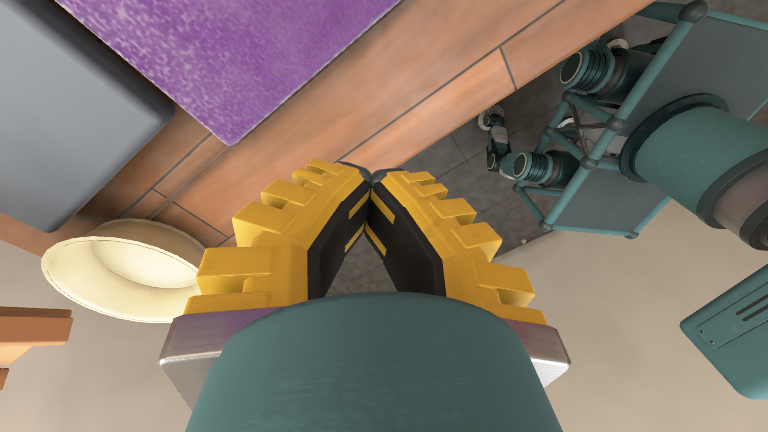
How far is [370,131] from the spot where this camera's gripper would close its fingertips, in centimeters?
20.1

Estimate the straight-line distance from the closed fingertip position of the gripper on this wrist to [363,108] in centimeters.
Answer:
19.7

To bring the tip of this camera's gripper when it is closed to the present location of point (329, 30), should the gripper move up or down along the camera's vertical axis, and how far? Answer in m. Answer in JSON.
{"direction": "up", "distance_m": 0.142}

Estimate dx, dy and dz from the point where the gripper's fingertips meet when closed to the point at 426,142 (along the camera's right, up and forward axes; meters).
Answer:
(0.053, 0.077, 0.194)

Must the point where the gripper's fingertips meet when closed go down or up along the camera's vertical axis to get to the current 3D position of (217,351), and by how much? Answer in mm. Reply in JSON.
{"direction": "down", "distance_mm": 26}

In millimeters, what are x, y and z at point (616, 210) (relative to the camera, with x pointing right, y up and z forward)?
(593, 14, 737)

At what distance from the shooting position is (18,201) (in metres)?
0.29

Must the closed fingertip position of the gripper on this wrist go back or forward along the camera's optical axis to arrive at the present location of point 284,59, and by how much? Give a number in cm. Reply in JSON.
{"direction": "forward", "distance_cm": 11.7}

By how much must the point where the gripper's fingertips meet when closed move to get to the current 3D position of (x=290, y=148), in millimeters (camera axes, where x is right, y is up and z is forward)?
(-92, 69, 188)

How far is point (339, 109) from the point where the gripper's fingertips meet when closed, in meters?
0.20

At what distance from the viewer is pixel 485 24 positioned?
0.25 meters

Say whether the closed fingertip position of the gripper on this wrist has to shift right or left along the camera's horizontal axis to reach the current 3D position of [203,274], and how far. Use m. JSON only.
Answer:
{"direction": "left", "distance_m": 0.032}

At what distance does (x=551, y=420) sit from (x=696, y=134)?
722 millimetres

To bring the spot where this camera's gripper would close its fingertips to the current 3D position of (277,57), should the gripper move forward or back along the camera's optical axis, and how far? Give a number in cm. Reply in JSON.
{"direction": "forward", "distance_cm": 11.6}

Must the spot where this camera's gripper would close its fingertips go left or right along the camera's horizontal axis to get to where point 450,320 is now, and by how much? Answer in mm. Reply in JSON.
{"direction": "right", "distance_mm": 17}

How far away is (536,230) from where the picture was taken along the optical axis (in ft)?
4.81

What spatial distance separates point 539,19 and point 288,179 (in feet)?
0.94

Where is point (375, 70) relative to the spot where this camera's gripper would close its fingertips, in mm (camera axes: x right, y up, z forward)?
(-1, 130, 145)

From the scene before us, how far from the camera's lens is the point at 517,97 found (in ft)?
3.38

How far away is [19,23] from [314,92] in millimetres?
199
